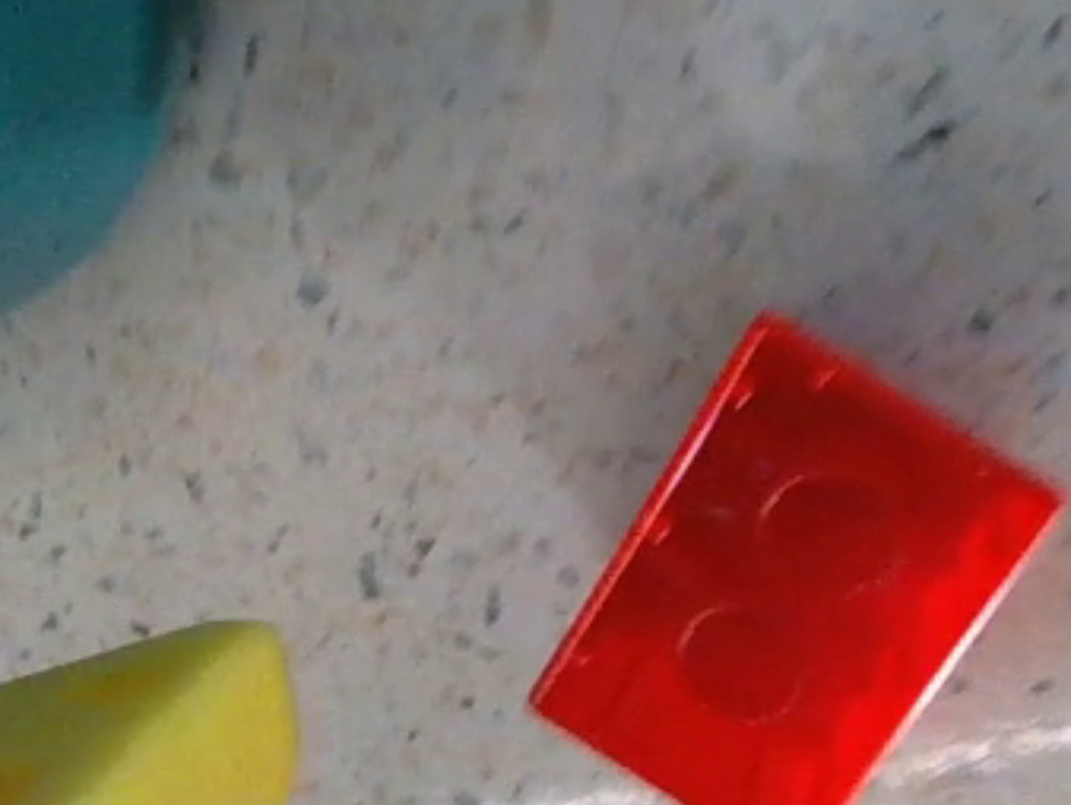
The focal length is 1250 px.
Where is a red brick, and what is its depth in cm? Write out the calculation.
Location: (800, 594)
Endpoints: (643, 504), (935, 689)
Apparent size = √((935 − 643)² + (689 − 504)²) = 346 px
Actual size ≈ 3.2 cm
Depth = focal length × actual size / apparent size = 1250 × 3.2 / 346 = 11.6 cm
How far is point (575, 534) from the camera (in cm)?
14.4
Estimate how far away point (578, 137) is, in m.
0.135
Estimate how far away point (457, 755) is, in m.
0.153
